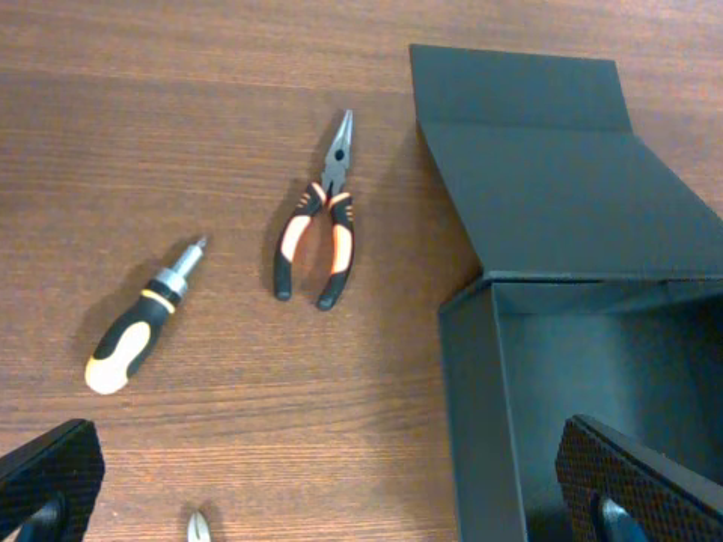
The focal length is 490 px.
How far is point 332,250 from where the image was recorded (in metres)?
0.363

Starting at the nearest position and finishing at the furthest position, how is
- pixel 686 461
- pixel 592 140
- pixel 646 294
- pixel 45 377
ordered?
pixel 45 377 → pixel 646 294 → pixel 686 461 → pixel 592 140

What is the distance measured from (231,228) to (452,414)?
0.204m

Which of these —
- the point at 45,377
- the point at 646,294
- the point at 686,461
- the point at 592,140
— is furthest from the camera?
the point at 592,140

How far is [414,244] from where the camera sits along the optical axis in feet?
1.241

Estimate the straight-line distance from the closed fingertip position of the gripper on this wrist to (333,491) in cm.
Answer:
24.3

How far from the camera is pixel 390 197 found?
0.387 m

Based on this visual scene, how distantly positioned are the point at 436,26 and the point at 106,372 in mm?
398

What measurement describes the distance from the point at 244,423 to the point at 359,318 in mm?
106

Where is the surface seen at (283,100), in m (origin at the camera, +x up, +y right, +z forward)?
(0.140, -0.064, 0.396)

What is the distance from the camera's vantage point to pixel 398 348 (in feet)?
1.150

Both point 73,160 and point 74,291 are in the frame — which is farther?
point 73,160

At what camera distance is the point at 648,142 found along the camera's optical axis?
1.497 ft

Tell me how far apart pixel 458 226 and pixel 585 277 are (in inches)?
4.41

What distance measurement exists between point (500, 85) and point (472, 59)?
3.5cm

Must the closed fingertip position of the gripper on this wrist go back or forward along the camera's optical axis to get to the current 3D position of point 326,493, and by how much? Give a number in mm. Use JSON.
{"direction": "forward", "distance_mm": 216}

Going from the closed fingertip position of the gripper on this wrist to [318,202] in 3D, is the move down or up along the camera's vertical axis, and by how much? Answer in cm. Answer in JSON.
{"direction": "up", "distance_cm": 8.4}

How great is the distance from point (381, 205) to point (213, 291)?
14.4 centimetres

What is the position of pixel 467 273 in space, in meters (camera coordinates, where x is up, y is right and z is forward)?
(-0.002, 0.080, 0.379)

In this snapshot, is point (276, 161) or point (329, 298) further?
point (276, 161)

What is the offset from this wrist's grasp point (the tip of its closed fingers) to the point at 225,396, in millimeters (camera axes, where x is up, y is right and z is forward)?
(-49, -83, 222)

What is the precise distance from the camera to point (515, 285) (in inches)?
11.93

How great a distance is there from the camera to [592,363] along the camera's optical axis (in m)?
0.376

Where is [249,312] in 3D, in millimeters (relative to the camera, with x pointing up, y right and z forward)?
(-29, -78, 337)

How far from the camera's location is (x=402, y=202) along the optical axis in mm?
388

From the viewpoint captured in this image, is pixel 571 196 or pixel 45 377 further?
pixel 571 196

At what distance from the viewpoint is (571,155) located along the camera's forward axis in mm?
408
